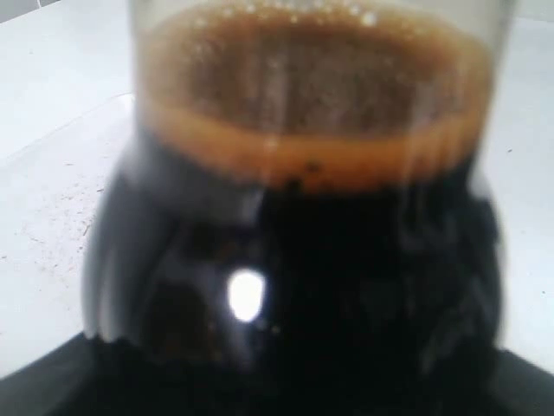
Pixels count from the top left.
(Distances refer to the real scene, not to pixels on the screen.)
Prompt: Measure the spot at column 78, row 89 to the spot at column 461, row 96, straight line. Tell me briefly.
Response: It's about 36.2 cm.

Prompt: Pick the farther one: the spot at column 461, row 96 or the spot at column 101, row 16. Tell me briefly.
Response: I'd go with the spot at column 101, row 16.

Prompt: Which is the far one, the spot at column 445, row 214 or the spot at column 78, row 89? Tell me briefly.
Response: The spot at column 78, row 89.

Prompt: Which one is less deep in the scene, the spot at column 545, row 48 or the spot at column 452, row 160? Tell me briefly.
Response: The closer one is the spot at column 452, row 160.

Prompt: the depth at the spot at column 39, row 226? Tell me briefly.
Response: That's 28.0 cm.

